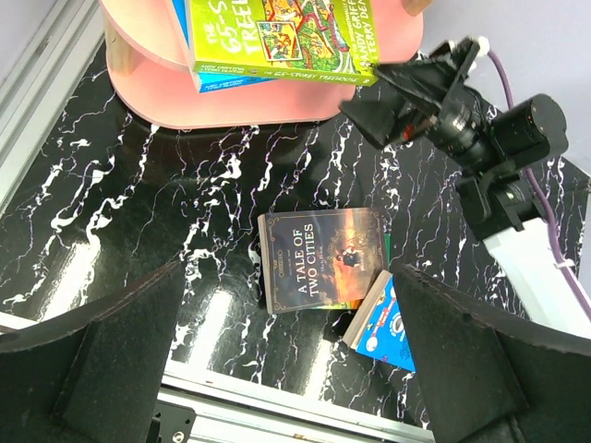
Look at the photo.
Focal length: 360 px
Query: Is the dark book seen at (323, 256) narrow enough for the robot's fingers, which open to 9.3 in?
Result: yes
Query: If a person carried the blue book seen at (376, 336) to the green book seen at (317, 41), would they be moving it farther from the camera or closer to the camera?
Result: closer
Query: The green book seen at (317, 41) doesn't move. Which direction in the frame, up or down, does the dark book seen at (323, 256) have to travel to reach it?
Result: up
